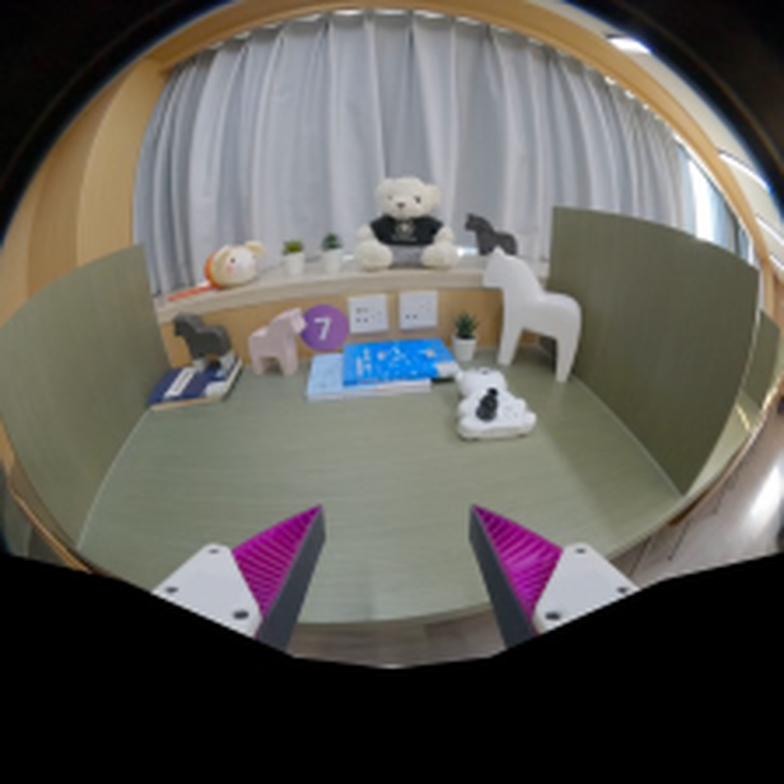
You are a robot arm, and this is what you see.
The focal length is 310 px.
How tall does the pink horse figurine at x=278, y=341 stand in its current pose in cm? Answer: 14
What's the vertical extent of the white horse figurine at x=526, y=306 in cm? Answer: 24
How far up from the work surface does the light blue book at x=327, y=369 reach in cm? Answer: 2
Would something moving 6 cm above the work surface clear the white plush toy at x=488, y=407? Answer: nope
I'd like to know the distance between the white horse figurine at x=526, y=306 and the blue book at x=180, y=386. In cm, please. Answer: 81
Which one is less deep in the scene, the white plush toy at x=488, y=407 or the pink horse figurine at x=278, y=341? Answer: white plush toy
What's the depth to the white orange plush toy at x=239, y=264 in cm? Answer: 64
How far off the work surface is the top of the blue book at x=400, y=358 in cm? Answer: 3
